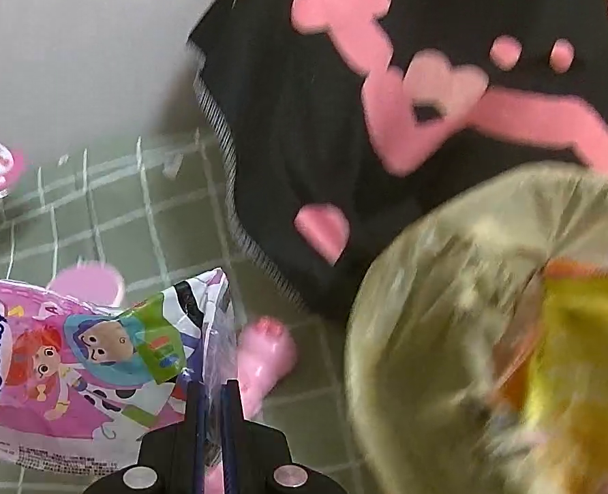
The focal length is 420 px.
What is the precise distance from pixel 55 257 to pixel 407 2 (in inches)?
12.74

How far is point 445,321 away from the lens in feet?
0.462

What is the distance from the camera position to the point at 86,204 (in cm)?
29.8

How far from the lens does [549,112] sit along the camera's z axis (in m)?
0.243

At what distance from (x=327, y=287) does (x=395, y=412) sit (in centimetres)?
8.6

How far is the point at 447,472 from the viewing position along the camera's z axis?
119mm

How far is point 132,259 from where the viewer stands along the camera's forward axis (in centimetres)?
28.4

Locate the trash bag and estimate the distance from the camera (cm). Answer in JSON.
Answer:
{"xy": [414, 378], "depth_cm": 14.8}

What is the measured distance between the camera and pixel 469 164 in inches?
10.88

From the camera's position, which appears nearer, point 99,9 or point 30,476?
point 30,476

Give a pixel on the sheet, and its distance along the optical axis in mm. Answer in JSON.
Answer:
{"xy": [46, 235], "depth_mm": 300}

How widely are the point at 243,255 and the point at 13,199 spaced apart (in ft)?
0.736

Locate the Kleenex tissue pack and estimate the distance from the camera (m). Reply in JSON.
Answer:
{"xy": [66, 371], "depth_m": 0.108}

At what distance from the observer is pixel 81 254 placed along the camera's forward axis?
292mm

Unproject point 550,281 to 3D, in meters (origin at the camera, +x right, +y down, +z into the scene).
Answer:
(0.124, 0.013, 0.183)

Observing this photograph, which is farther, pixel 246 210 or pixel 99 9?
pixel 99 9

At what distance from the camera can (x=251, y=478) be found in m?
0.077

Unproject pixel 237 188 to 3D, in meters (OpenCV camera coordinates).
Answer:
(-0.033, -0.030, 0.213)

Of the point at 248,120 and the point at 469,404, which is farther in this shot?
the point at 248,120

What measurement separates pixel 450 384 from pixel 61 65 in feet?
1.123
